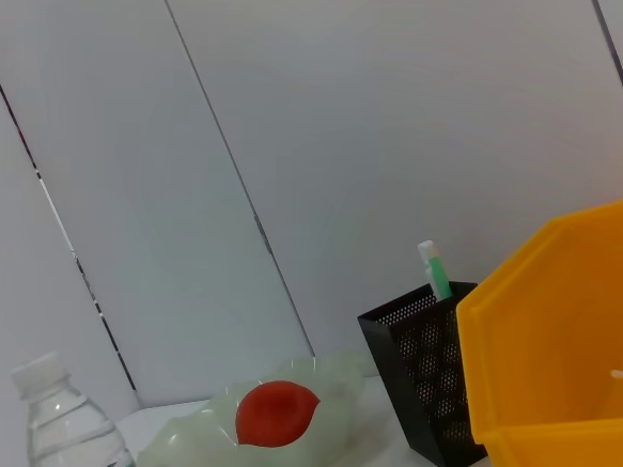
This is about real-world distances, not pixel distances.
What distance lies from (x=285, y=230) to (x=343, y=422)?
25.8cm

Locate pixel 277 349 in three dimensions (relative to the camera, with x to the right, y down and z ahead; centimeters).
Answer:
(-4.1, 14.1, 78.1)

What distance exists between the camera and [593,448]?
0.298 metres

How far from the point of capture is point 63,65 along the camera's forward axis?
868mm

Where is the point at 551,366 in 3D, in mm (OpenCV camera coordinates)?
(150, 83, 405)

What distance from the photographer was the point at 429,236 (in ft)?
1.981

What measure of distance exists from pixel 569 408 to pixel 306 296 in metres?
0.361

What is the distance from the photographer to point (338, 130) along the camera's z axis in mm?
630

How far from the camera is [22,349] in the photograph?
0.914m

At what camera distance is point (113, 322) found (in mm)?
985

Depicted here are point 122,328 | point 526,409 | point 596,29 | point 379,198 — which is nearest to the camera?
point 526,409

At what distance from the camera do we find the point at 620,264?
0.469 metres

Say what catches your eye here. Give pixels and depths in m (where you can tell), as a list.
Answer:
- bottle [71,446]: 0.410 m
- glass fruit plate [192,454]
- green-and-white stick [433,270]: 0.482 m
- black mesh pen holder [422,386]

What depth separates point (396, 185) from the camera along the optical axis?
608mm

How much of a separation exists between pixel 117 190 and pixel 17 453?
1.242 ft

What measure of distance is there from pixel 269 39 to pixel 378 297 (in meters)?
0.282

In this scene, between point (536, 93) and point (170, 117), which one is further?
point (170, 117)

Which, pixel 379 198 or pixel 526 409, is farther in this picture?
pixel 379 198
